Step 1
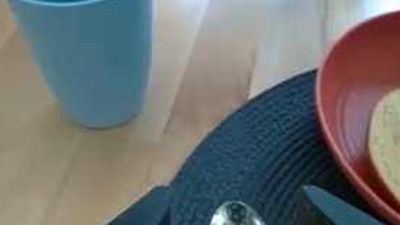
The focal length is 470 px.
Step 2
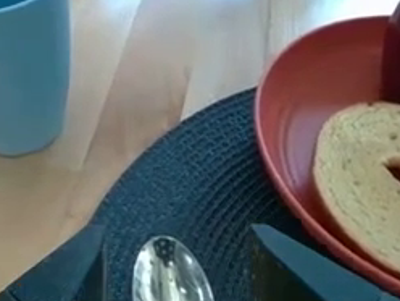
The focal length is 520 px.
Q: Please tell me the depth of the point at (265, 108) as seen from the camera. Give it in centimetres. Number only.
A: 28.0
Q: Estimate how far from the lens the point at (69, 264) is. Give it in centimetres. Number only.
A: 8.2
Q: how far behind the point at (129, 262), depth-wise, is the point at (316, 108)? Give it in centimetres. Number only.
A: 6.6
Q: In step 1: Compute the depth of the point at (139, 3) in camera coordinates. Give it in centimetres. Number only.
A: 23.4
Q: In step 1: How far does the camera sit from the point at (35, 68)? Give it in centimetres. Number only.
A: 32.9
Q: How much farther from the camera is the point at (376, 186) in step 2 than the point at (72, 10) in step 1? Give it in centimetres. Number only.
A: 4.2
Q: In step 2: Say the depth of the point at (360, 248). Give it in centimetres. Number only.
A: 23.4
